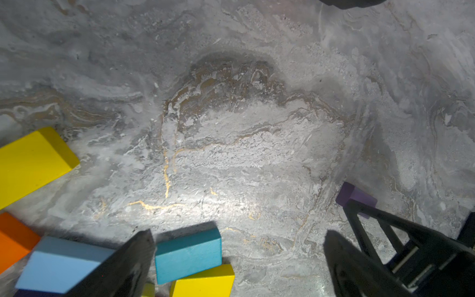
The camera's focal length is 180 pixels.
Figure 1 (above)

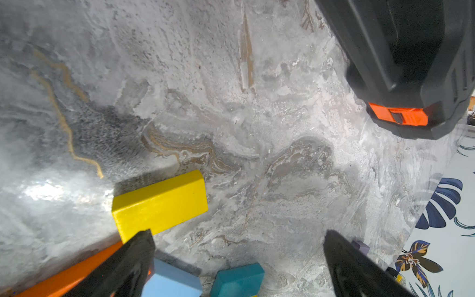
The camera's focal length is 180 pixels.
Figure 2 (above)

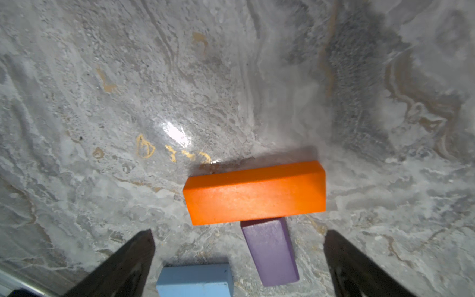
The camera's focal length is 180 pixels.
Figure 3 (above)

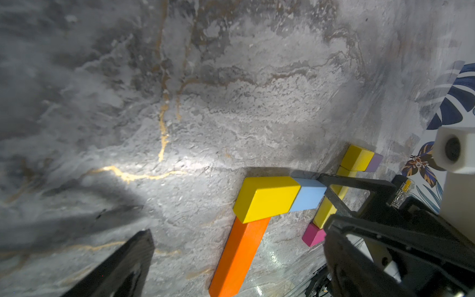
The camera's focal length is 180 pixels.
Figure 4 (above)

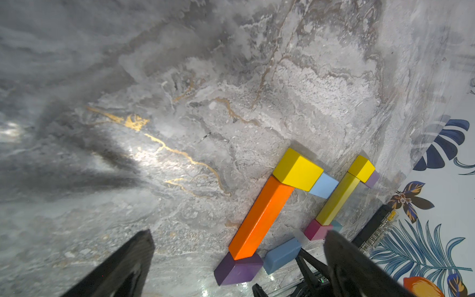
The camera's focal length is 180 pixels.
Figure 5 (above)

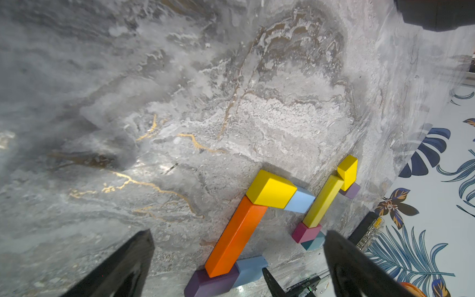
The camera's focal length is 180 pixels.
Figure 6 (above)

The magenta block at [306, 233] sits 0.306 m from the camera.
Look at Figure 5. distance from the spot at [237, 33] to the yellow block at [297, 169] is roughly 0.122 m
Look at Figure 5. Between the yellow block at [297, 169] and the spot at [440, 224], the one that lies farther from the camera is the spot at [440, 224].
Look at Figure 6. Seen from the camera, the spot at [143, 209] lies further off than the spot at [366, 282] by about 0.064 m.
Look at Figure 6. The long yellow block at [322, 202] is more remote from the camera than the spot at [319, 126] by 0.083 m.
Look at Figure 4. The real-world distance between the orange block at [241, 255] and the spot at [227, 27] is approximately 0.165 m.
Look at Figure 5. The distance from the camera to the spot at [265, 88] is 0.127 m.
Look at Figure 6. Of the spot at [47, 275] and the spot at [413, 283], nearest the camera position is the spot at [47, 275].
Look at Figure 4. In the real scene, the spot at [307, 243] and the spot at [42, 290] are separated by 0.276 m, point to point.
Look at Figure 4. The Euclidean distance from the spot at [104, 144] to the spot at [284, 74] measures 0.109 m.
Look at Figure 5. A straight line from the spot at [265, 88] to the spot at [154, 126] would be 0.076 m long.
